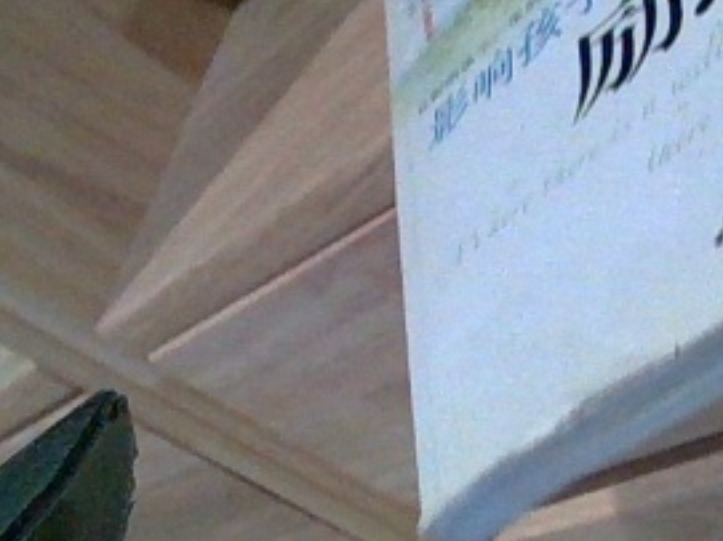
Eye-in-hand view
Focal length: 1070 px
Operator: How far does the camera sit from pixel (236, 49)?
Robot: 44.2 cm
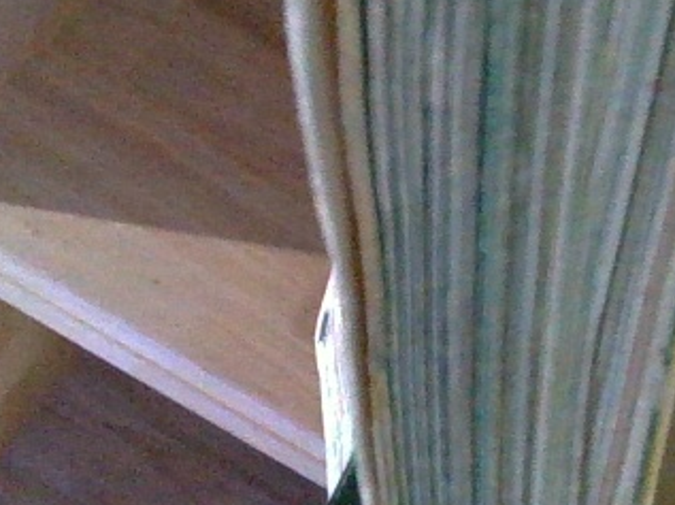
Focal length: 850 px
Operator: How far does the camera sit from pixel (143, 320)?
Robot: 37.4 cm
